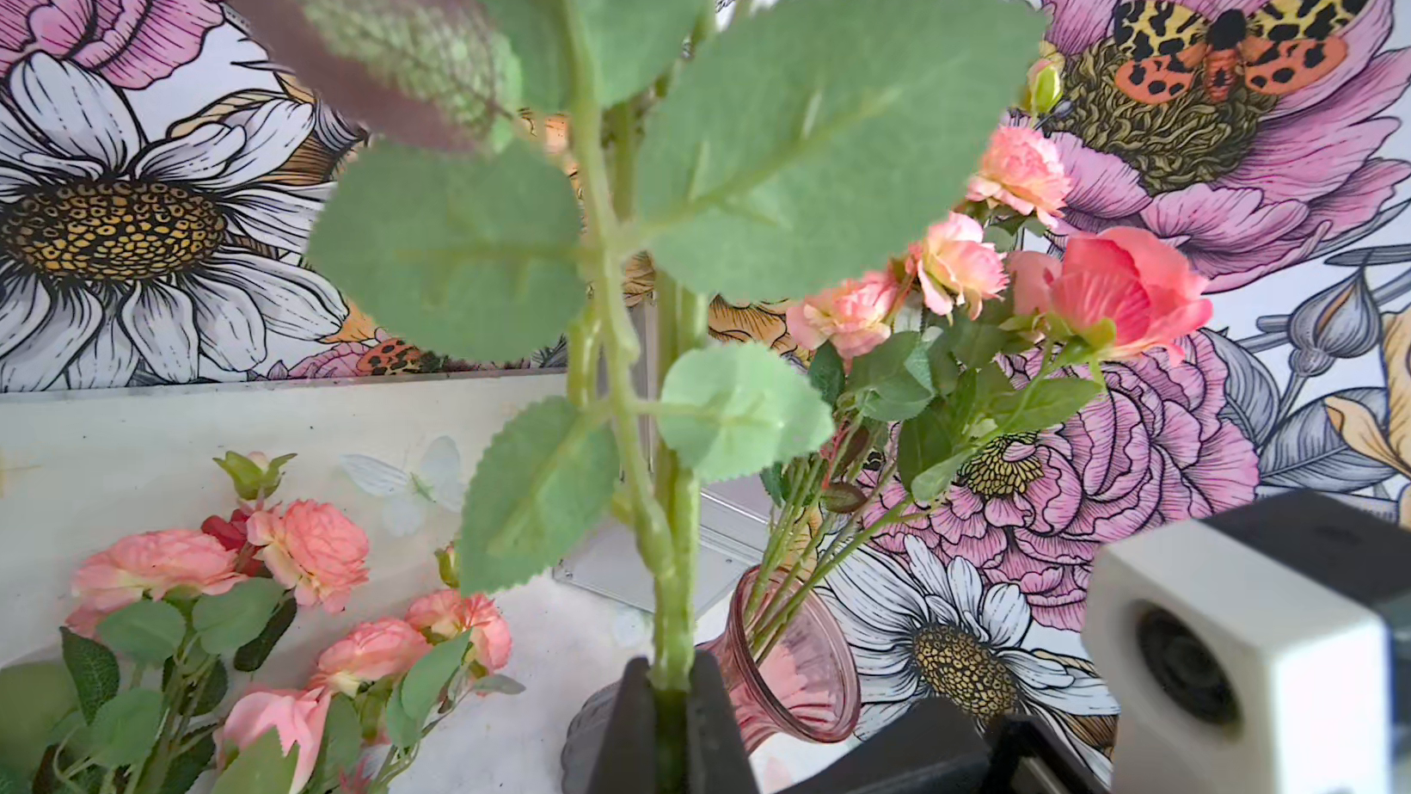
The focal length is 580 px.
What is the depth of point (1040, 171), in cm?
33.9
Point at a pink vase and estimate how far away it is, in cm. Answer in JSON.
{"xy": [800, 680], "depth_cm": 37.1}
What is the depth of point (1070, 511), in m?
0.55
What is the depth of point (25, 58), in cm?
28.5
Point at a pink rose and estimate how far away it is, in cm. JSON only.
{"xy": [313, 547], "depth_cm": 35.9}
